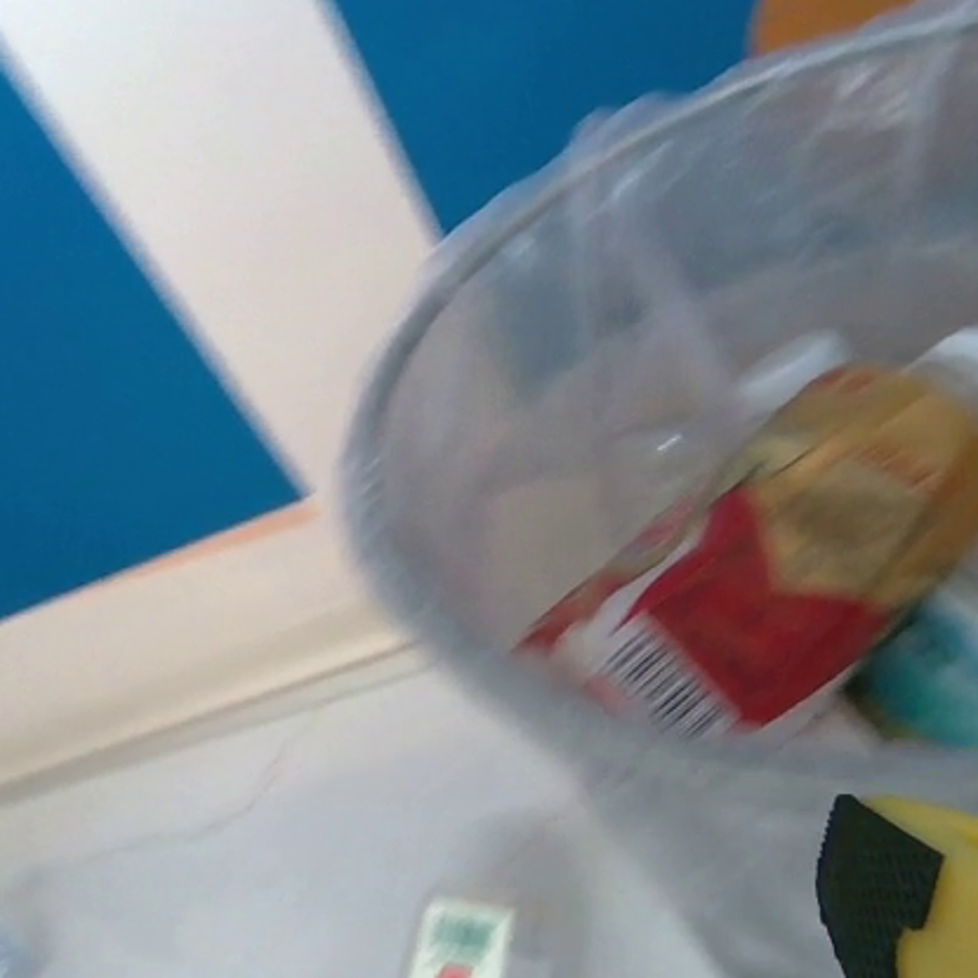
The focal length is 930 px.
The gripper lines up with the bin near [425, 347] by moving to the right.
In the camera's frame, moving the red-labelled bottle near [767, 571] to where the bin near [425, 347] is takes 84 millimetres to the left, 67 millimetres up and 54 millimetres forward.
